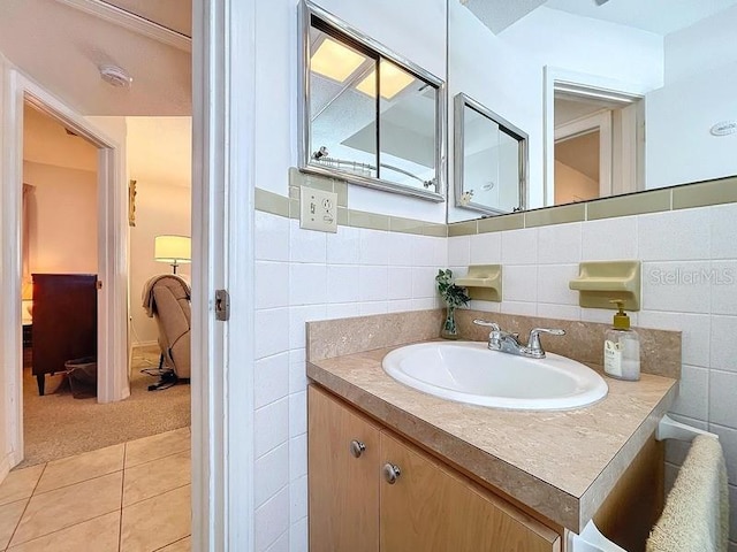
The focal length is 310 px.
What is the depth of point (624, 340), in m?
0.67
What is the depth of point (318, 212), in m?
0.82
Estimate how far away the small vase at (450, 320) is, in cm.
110.5
